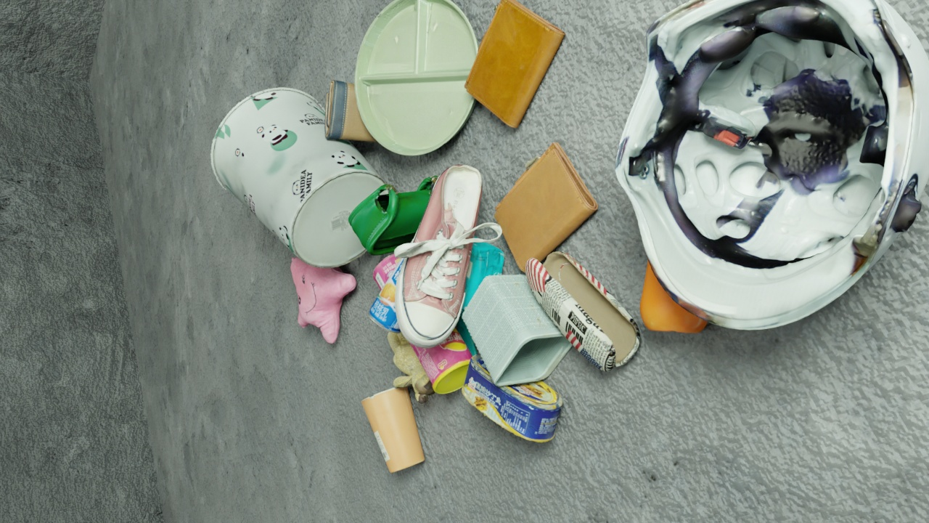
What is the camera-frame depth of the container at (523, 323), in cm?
82.2
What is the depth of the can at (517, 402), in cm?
84.3
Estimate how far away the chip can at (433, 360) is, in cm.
95.9
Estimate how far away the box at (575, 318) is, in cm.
75.3
